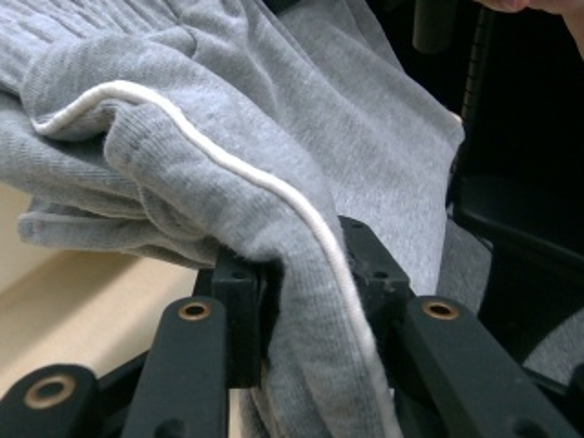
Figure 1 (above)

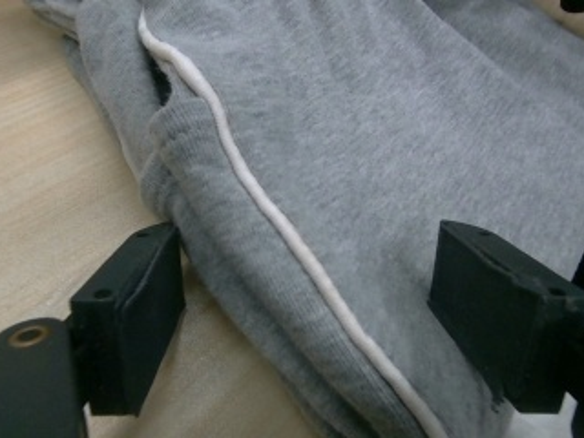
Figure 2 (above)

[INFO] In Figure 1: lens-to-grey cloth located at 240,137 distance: 86 mm
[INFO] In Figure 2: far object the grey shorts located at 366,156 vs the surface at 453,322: The grey shorts located at 366,156
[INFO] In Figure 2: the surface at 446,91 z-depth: 165 mm
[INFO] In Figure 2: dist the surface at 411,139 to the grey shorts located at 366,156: 24 mm
